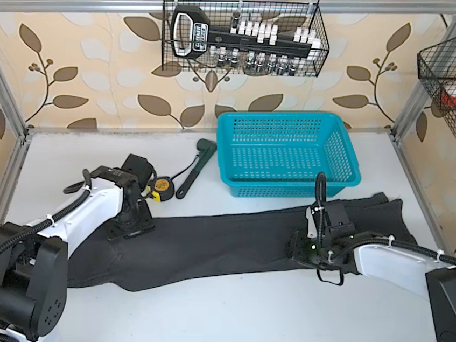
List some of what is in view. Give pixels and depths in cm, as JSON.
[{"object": "dark green handled tool", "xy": [205, 147], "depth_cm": 116.8}, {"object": "rear black wire basket", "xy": [215, 27], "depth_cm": 85.9}, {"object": "black socket set holder", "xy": [233, 44], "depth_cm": 87.2}]
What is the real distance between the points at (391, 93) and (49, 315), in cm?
109.2
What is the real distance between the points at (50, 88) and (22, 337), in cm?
80.0
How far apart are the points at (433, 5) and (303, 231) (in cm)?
62.1
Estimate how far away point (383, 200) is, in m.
1.051
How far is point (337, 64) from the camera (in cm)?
107.4
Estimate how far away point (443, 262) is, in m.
0.527
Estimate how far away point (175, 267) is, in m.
0.922
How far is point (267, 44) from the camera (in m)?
0.835
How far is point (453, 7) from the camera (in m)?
0.934
